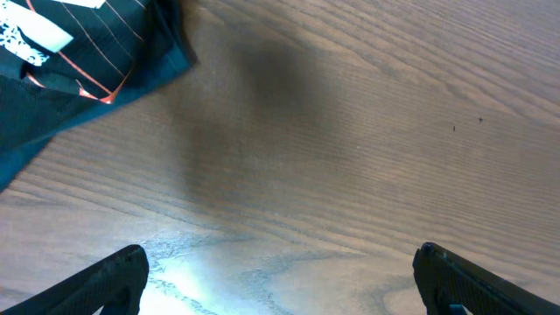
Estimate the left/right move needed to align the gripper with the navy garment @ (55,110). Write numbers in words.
Left by thirteen centimetres.
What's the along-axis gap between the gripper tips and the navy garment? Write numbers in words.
Nine centimetres.
